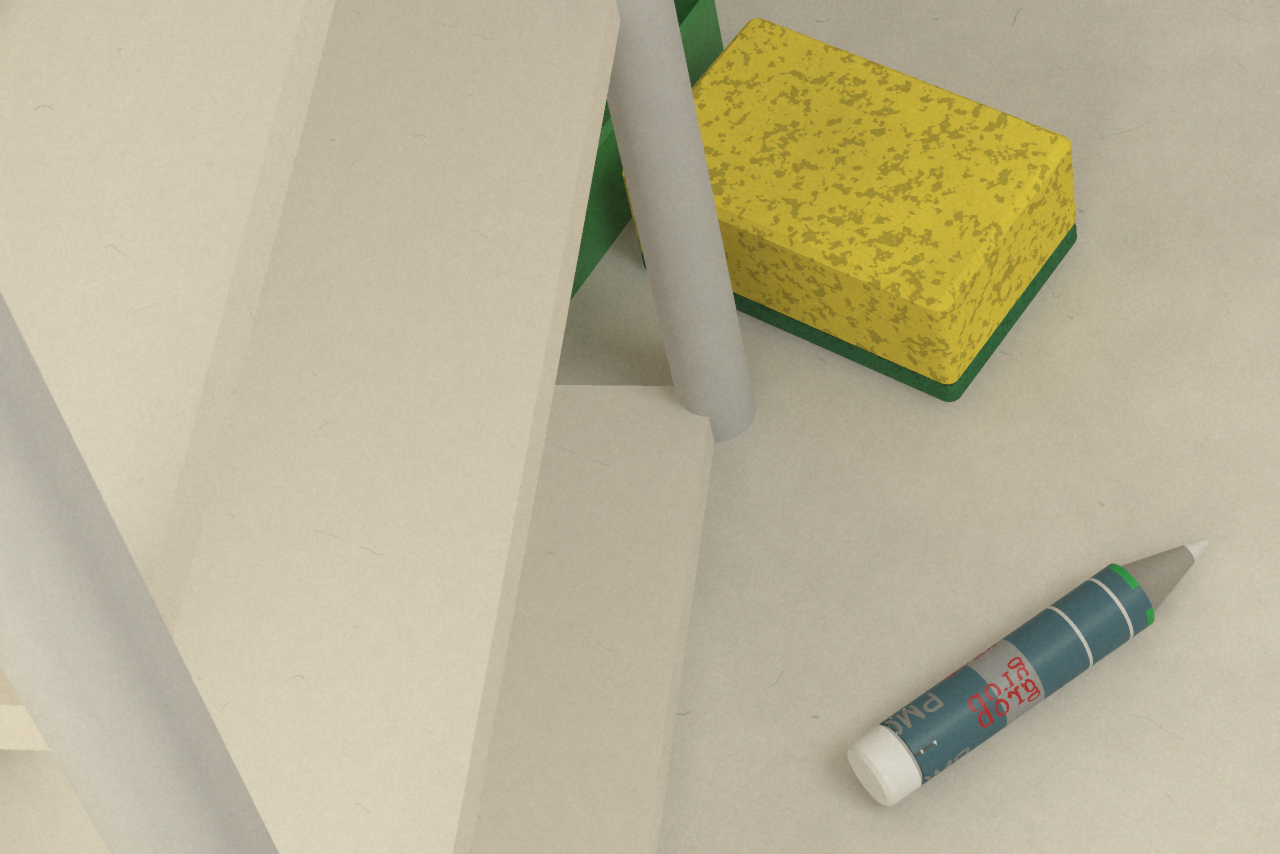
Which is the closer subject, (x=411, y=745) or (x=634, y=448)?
(x=411, y=745)

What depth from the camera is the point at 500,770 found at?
27.02 inches

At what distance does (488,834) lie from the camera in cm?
67.7

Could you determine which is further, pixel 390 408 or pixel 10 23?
pixel 390 408

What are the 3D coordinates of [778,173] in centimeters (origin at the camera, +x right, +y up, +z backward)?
(3.3, 6.0, -74.3)

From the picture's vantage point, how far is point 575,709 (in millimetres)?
693

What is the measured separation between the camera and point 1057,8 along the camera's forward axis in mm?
813

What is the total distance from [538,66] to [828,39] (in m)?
0.220

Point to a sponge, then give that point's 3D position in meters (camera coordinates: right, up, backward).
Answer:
(878,206), at (0.056, 0.052, -0.732)

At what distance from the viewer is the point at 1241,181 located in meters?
0.768

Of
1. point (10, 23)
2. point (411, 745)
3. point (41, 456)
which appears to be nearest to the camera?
point (41, 456)

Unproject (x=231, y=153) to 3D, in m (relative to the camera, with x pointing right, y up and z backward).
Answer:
(-0.054, 0.036, -0.410)

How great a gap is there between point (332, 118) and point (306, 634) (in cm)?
12.1

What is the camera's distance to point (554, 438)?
740 mm

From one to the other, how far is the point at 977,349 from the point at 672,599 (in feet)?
0.320

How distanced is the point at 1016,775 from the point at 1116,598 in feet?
0.146

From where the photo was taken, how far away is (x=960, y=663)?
2.287ft

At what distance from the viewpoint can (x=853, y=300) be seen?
731 millimetres
